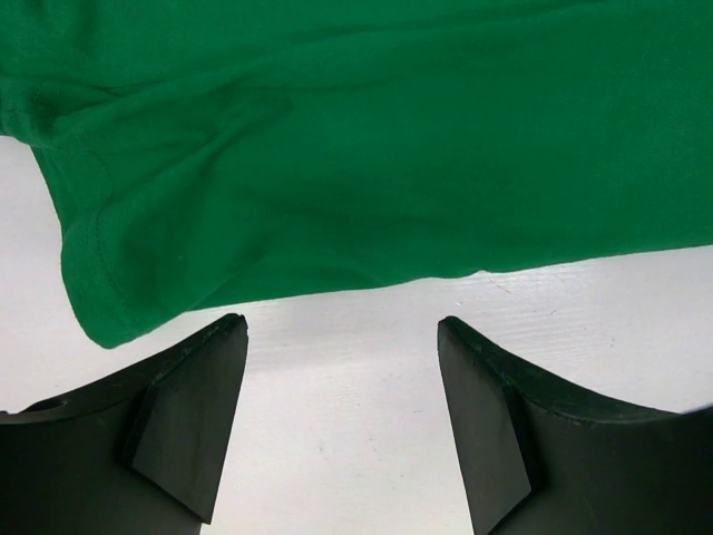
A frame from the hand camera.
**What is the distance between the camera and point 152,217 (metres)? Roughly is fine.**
0.19 metres

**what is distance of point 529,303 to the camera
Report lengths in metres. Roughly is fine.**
0.23 metres

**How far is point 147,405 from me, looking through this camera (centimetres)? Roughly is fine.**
8 centimetres

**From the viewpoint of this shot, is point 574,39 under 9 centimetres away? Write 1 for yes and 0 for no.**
0

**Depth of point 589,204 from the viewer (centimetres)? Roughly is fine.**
20 centimetres

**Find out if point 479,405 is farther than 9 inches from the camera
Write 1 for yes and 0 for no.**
0

